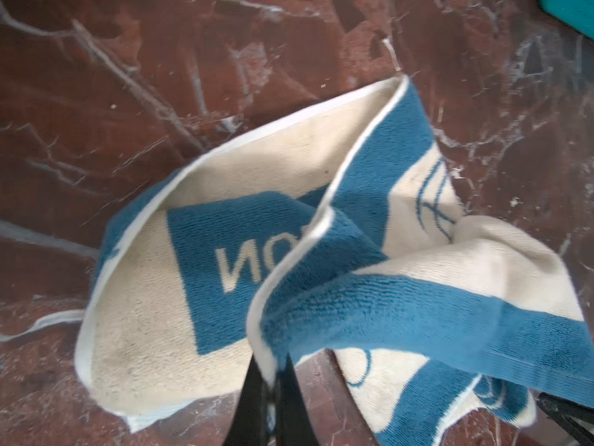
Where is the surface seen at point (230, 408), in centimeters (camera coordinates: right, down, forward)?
(-4.6, 11.8, 16.7)

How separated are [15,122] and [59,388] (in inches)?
5.15

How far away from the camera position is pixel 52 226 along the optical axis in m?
0.12

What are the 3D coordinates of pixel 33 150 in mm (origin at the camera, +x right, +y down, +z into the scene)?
(-134, -34, 114)

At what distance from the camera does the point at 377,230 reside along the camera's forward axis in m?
0.20

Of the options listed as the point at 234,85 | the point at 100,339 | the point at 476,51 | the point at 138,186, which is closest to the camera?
the point at 100,339

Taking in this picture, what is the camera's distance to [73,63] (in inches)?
4.73

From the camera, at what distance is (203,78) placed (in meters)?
0.15

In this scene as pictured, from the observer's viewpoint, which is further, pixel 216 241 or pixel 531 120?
pixel 531 120

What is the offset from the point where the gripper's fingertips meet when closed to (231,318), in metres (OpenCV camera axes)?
(-0.028, 0.002, 0.049)

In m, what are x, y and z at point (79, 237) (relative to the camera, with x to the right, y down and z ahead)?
(-0.118, 0.008, 0.124)

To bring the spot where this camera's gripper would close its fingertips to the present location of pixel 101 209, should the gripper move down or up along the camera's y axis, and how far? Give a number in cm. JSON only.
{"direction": "up", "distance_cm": 5.8}

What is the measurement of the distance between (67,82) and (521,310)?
327mm

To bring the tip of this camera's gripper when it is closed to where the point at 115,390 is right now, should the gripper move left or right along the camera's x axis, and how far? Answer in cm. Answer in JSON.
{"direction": "left", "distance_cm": 8.1}

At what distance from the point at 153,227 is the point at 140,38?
10.1 centimetres

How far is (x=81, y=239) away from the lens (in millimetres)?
125

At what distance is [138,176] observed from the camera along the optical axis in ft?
0.45

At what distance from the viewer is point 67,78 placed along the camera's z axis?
0.12 m

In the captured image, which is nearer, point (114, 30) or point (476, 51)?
point (114, 30)

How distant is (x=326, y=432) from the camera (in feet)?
0.67

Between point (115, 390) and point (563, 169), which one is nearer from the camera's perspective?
point (115, 390)

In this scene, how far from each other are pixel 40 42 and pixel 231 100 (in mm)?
98

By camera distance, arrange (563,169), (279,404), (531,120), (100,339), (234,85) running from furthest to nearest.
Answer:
(563,169)
(531,120)
(234,85)
(100,339)
(279,404)

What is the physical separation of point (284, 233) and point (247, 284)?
36 millimetres

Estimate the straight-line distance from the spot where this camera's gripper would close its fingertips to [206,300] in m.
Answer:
0.06

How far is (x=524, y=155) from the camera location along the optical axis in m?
0.32

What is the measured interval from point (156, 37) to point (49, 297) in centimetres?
14.7
